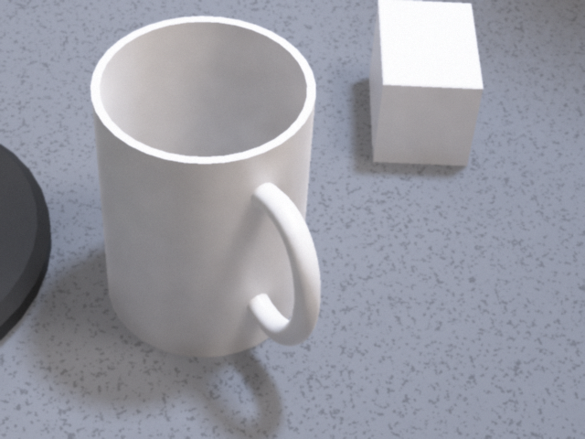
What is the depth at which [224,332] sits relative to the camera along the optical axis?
1.679ft

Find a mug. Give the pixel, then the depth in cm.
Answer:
(207,212), 45.9 cm

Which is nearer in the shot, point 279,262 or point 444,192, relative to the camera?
point 279,262

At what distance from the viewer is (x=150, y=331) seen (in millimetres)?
518

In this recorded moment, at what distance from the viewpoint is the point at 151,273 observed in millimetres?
491

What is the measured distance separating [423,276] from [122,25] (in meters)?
0.23

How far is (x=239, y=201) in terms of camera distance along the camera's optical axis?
1.506 feet

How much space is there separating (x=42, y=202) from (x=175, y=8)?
0.17 meters

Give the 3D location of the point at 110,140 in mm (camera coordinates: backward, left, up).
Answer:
(-455, 66, 28)

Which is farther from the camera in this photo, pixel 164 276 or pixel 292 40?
pixel 292 40

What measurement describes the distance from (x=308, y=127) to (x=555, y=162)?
191 millimetres

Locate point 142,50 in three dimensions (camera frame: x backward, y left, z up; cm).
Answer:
(-49.5, 5.9, 6.6)

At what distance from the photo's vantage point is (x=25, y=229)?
1.778ft

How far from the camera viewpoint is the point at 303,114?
46.1 cm

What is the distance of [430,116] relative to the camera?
1.919 ft

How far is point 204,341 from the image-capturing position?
0.51m

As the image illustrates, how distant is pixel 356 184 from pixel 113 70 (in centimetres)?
15.4

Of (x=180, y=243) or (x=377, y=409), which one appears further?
(x=377, y=409)
